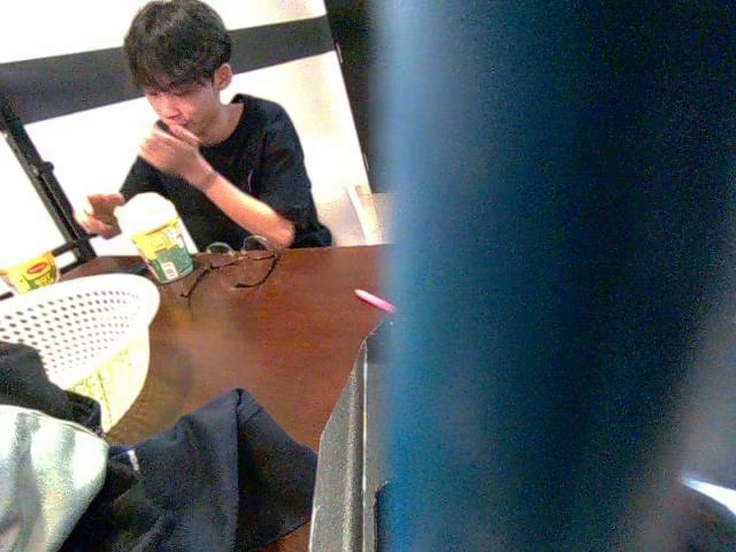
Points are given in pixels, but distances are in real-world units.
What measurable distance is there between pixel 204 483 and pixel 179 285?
602 millimetres

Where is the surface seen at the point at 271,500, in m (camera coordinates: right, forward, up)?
(-0.060, 0.299, -0.149)

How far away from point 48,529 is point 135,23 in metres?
0.786

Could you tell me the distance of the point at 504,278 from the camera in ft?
0.200

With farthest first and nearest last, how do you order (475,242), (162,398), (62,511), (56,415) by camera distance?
(162,398)
(56,415)
(62,511)
(475,242)

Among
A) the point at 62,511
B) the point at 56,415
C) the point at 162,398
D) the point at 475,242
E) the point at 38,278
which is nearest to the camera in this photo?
the point at 475,242

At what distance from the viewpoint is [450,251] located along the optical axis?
62 mm

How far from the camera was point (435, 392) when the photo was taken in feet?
0.216

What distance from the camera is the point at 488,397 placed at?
64mm

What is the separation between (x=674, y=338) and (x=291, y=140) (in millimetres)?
925

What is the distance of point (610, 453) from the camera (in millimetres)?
66

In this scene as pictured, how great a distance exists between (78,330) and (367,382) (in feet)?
2.113

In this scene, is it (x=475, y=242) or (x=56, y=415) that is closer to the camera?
(x=475, y=242)

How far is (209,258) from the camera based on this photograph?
886mm

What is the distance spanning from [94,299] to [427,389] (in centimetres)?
66.3

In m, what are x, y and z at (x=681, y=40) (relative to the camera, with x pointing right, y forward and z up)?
(0.038, 0.055, 0.027)

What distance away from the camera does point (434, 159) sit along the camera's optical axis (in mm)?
61

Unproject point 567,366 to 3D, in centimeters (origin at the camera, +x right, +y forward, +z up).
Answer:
(2.8, 6.3, -1.3)

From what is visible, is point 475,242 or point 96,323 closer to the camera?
point 475,242

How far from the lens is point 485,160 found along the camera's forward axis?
0.193 ft

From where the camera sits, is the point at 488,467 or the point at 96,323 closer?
the point at 488,467

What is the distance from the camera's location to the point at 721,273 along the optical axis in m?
0.062

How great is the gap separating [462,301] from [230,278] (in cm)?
76.6
